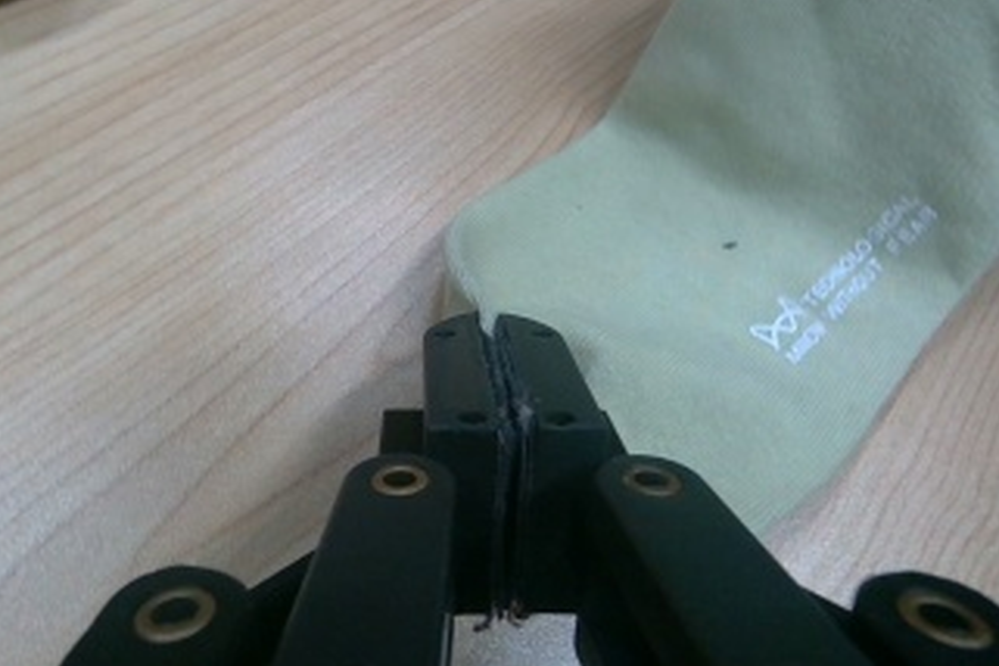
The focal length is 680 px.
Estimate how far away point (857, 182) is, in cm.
13.6
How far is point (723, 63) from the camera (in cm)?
14.3
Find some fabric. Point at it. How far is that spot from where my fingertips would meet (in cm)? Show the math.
Where the fingertips would meet: at (481, 397), depth ≈ 11.4 cm
Fabric: at (751, 241), depth ≈ 13.1 cm
Forward = object depth - fingertip depth = 13.1 - 11.4 = 1.7 cm
Right of the fingertips ≈ 5.4 cm
Down from the fingertips ≈ -2.9 cm
Straight-line distance = √(forward² + right² + down²) = √(1.7² + 5.4² + (-2.9)²) = 6.4 cm
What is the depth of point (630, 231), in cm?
12.7
